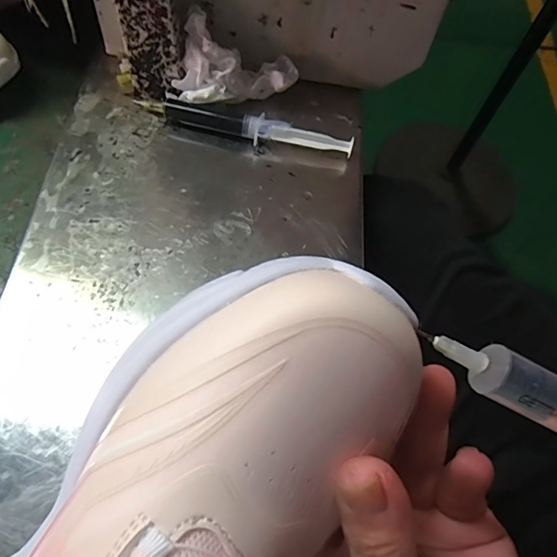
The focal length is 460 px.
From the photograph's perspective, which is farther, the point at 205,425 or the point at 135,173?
the point at 135,173

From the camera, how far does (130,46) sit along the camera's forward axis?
0.354 m

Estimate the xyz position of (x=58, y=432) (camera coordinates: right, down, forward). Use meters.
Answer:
(-0.125, 0.087, 0.257)

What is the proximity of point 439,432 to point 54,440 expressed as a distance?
208 mm

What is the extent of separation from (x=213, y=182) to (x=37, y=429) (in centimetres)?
20.5

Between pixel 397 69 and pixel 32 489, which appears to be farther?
pixel 397 69

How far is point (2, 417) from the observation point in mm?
257

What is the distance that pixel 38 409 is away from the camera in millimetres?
261

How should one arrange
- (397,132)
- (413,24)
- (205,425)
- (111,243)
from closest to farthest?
(205,425)
(111,243)
(413,24)
(397,132)

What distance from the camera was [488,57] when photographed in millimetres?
1667

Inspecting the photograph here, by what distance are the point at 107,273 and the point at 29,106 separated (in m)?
0.202

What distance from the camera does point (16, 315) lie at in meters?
0.288

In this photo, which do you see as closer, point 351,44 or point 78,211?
point 78,211

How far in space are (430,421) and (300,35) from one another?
1.074 feet

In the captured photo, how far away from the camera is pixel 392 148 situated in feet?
4.274

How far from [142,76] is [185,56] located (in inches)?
1.55

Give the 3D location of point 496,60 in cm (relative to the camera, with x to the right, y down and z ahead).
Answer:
(77.6, -77.7, 167.0)

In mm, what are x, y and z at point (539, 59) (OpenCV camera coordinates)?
(955, -799, 1713)

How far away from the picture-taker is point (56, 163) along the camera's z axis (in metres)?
0.347

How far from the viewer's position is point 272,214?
34.3cm

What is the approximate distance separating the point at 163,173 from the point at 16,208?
0.395ft

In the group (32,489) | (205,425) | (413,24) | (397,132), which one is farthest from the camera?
(397,132)

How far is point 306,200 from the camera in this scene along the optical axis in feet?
1.156
